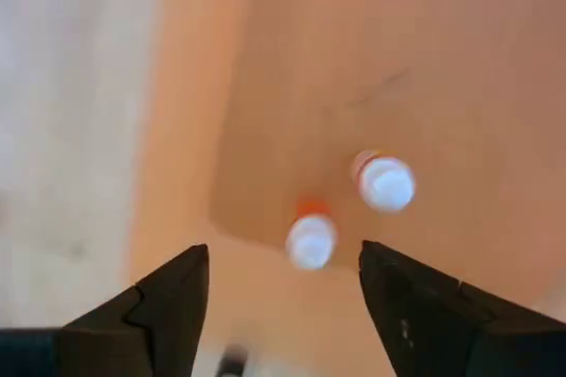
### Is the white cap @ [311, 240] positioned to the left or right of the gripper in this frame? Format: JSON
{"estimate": "right"}

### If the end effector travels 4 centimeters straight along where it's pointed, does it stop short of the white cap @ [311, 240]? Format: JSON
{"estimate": false}

